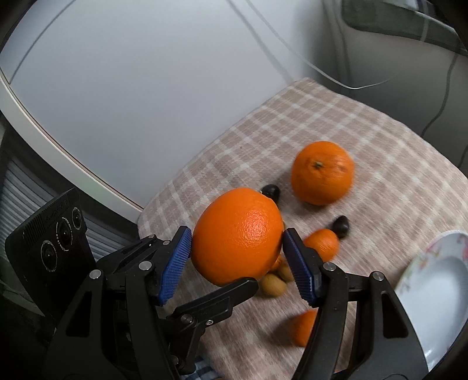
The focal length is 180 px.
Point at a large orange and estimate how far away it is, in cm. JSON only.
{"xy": [236, 242], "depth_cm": 10.0}
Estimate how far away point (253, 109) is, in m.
0.341
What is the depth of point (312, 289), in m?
0.062
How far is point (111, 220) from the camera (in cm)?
41.5
